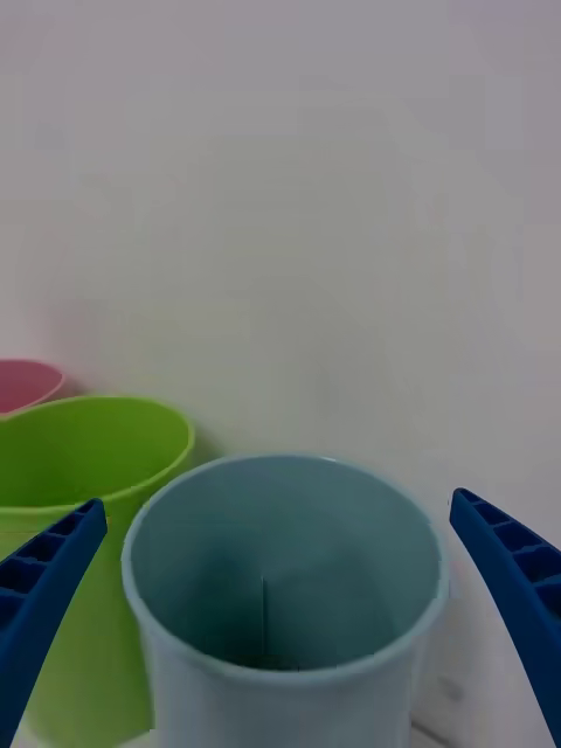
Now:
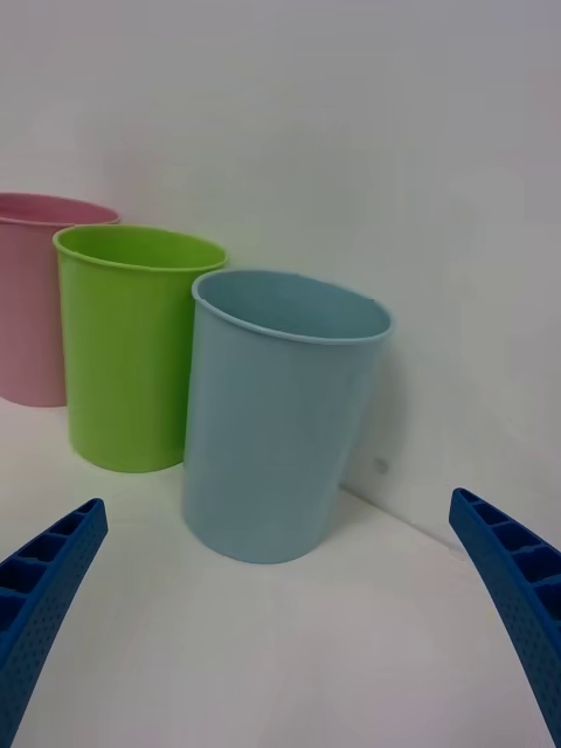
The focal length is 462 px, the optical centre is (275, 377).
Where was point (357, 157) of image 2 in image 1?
[345, 290]
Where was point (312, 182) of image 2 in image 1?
[291, 325]
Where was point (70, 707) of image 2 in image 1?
out of view
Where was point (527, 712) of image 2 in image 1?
out of view
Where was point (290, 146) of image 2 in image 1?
[254, 282]
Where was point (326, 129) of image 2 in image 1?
[298, 257]
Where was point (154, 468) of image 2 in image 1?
[135, 730]
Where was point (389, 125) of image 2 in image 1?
[384, 246]
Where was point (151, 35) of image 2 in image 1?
[73, 168]
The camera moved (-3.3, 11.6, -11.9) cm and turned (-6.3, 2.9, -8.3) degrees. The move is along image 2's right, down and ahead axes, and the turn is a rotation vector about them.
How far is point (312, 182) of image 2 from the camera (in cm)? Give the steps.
Match in image 1: (291, 325)
Lens distortion: small
Without the rotation = (291, 325) rotated by (6.3, -2.9, 8.3) degrees = (279, 274)
Disparity in y = 274 - 182 = 92 px
Pixels from centre = 274 - 377 = -103 px
Depth = (focal length * move down - pixels from centre * move ahead) / disparity = (462 * 11.6 - (-103) * (-11.9)) / 92 = (5359.2 - 1225.7) / 92 = 4133.5 / 92 = 44.9 cm
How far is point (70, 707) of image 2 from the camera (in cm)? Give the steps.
Match in image 1: out of view, so can't triangulate
Depth ≈ 28.2 cm
